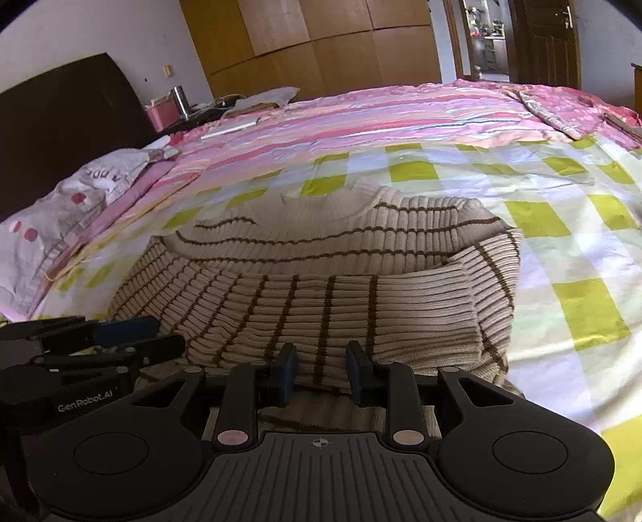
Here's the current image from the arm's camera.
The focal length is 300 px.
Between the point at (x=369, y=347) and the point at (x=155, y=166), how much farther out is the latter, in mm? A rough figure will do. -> about 573 mm
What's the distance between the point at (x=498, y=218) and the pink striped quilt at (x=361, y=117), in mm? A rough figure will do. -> about 521 mm
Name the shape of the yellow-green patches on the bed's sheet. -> Roughly square or rectangular
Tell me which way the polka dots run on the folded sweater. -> The folded sweater has dark stripes, not polka dots.
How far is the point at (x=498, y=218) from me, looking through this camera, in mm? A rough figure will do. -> about 224 mm
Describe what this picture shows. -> A black gripper faces a folded, striped knit sweater on a bed with colourful bedding, with a pillow, wooden cabinets and an open doorway beyond.
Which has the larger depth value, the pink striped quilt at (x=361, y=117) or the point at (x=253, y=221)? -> the pink striped quilt at (x=361, y=117)
